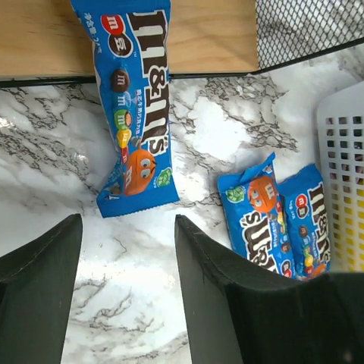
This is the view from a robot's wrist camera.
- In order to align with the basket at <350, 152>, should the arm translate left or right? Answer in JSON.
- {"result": "right"}
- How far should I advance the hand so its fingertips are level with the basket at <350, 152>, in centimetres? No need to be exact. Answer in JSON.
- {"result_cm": 10}
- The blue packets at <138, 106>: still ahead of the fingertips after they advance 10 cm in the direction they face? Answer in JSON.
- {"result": false}
